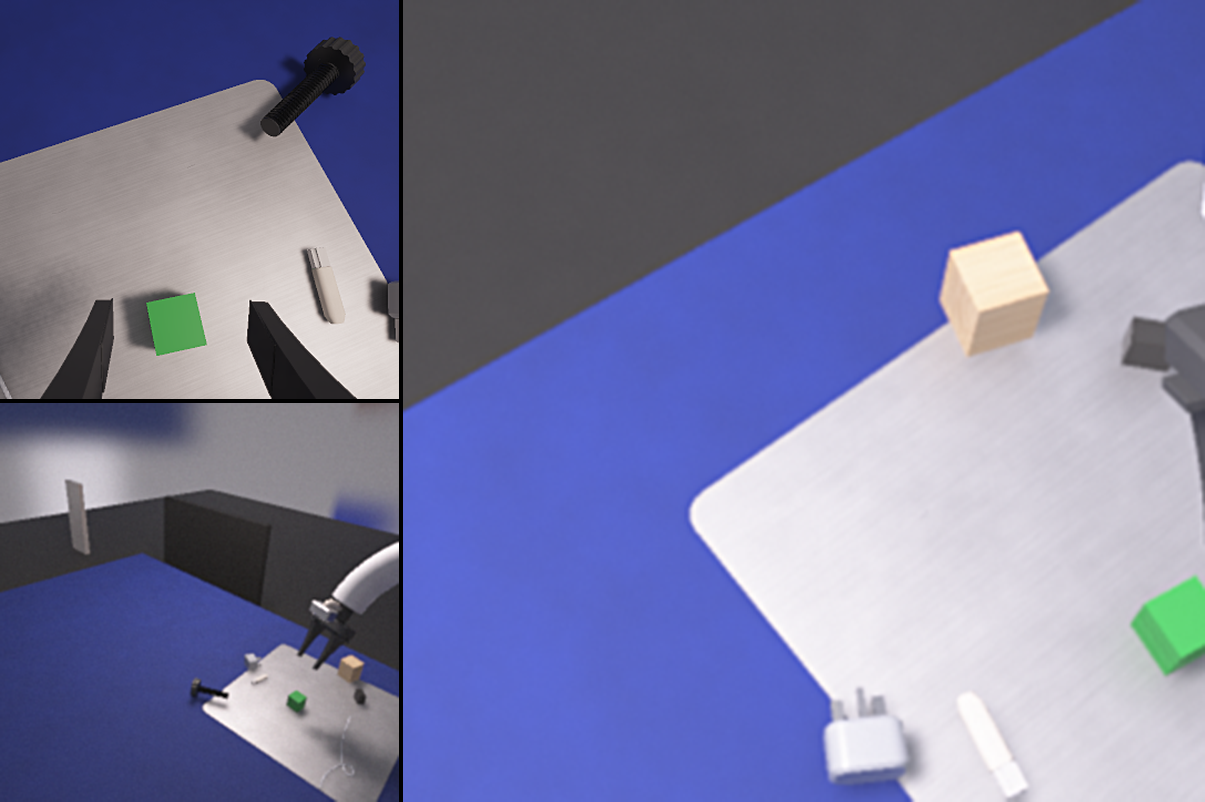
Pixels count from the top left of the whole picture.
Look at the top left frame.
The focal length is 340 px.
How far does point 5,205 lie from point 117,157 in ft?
0.337

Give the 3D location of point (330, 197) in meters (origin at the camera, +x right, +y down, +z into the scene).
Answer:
(0.109, -0.001, 0.312)

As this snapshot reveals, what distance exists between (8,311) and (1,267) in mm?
35

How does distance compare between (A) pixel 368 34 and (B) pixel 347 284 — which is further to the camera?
(A) pixel 368 34

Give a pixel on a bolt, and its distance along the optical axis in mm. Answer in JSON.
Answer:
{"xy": [330, 69], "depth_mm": 312}

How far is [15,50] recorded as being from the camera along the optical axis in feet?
1.027

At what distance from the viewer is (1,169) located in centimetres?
27.5

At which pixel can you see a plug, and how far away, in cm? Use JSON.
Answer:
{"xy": [326, 286], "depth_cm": 27.5}

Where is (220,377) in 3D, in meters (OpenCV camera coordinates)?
(0.014, 0.129, 0.254)

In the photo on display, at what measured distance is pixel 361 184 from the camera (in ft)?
1.050

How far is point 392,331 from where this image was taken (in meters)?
0.284

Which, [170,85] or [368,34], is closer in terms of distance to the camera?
[170,85]

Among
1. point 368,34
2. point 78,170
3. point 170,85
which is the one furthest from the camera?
point 368,34

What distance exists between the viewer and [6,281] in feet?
0.816

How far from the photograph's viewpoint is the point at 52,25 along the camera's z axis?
1.075ft

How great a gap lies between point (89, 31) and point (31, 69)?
0.229ft

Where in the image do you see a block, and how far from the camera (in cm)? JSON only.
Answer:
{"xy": [175, 323], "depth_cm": 22.8}

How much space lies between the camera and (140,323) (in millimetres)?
256

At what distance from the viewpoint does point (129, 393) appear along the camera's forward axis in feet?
0.788

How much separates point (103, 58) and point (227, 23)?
13.1 cm
